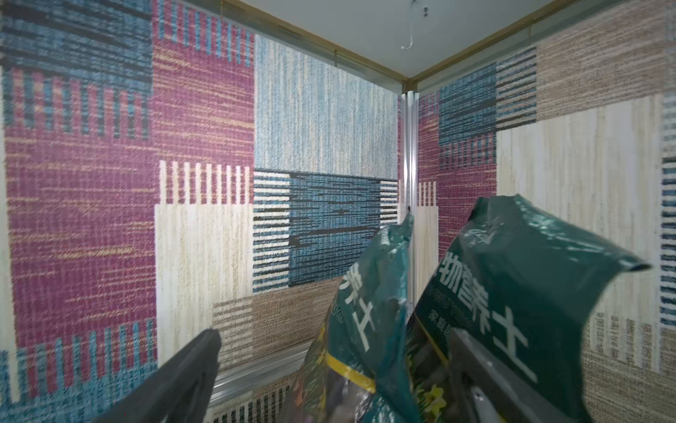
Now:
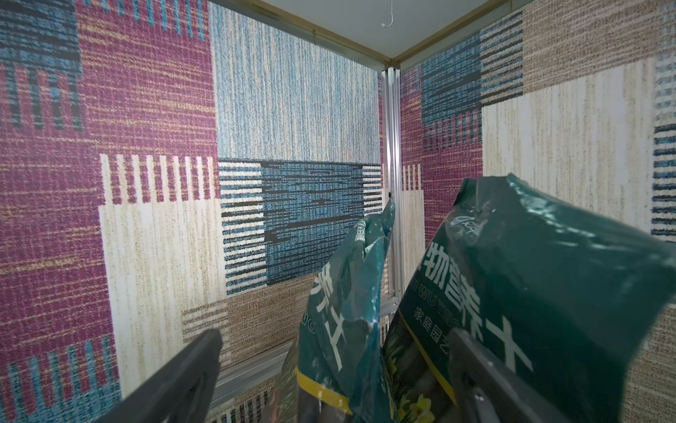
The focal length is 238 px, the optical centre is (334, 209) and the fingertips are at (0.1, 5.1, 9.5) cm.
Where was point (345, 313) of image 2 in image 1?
[374, 301]
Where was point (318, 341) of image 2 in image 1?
[346, 328]
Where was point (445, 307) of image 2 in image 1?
[457, 308]
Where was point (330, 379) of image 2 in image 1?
[356, 361]
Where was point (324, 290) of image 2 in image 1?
[352, 285]
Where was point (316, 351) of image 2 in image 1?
[343, 338]
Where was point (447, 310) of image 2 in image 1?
[459, 311]
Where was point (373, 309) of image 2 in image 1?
[403, 292]
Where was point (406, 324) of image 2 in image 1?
[421, 325]
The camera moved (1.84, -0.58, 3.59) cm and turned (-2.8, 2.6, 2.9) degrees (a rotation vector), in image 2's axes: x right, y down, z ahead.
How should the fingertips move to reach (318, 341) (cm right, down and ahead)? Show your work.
Same point in image 1: (346, 328)
Lens distortion: small
Corrected for the turn = (346, 328) rotated by (2.8, -2.6, -2.9) degrees = (341, 313)
Shift in y = 313 - 341 = -28 px
Pixels from centre = 313 - 209 = 104 px
Depth = (focal length * move down - pixels from centre * move ahead) / shift = (238 * (-0.58) - 104 * 3.59) / (-28) = (-138.04 - 373.36) / (-28) = -511.4 / (-28) = 18.3 cm
Right of the camera: about -1.2 cm
Down from the camera: about 9.5 cm
Offset = (right, down, depth) - fingertips = (-1.2, 9.5, 18.3) - (0.1, 5.1, 9.5) = (-1.3, 4.4, 8.8) cm
Between the fingers? no
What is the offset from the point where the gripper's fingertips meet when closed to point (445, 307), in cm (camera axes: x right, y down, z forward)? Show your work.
Same point in image 1: (457, 308)
Lens distortion: small
Corrected for the turn = (457, 308) rotated by (2.8, -2.6, -2.9) degrees = (446, 287)
Shift in y = 287 - 307 = -20 px
Pixels from centre = 287 - 209 = 78 px
Depth = (focal length * move down - pixels from centre * move ahead) / shift = (238 * (-0.58) - 78 * 3.59) / (-20) = (-138.04 - 280.02) / (-20) = -418.06 / (-20) = 20.9 cm
Right of the camera: about 9.8 cm
Down from the camera: about 8.0 cm
Offset = (right, down, depth) - fingertips = (9.8, 8.0, 20.9) - (0.1, 5.1, 9.5) = (9.7, 2.9, 11.4) cm
Between the fingers? no
